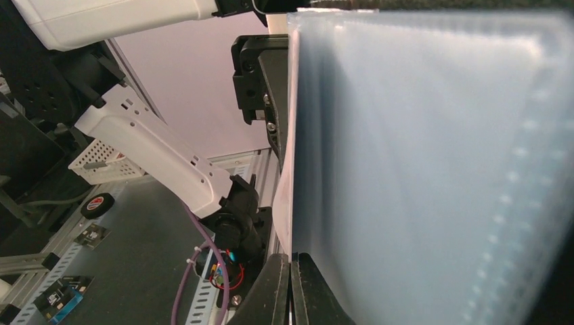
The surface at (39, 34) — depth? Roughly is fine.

about 10 in

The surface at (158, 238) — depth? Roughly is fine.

about 24 in

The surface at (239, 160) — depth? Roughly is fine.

about 30 in

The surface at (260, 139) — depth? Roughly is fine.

about 29 in

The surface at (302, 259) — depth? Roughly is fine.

about 3 in

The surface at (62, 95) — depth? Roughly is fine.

about 11 in

